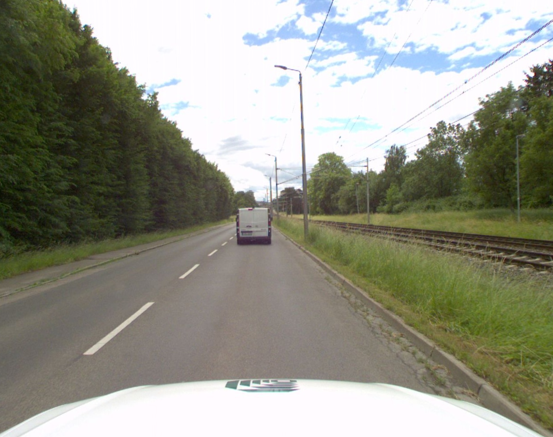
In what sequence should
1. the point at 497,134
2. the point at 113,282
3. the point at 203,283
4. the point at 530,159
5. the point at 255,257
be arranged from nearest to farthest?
1. the point at 203,283
2. the point at 113,282
3. the point at 255,257
4. the point at 530,159
5. the point at 497,134

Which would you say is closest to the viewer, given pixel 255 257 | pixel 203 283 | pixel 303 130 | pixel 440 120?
pixel 203 283

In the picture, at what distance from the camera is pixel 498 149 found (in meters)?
37.9

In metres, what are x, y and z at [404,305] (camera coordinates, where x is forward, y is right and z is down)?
(7.13, 2.03, 1.37)

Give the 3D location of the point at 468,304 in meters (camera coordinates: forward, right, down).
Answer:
(6.03, 2.57, 1.14)

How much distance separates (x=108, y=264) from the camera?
14.7 meters

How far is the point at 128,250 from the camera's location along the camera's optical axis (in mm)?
20335

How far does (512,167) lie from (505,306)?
38.6 m

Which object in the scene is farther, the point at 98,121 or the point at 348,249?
the point at 98,121

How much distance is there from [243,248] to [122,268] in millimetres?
6614

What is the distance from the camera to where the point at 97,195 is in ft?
88.1

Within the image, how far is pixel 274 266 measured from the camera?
41.1 ft

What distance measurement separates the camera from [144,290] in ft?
28.8

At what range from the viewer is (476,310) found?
19.0 feet

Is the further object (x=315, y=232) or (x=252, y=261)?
(x=315, y=232)

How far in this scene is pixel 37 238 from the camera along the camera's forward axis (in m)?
18.5

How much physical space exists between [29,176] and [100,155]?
9.78 m

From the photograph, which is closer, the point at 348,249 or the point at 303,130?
the point at 348,249

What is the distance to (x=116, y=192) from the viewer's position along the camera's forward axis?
28.8m

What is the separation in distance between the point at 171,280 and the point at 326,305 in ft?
14.0

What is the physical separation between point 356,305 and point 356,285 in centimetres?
149

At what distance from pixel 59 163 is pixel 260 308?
54.7ft

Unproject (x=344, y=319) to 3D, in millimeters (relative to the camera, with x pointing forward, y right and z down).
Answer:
(6359, 963, 1432)
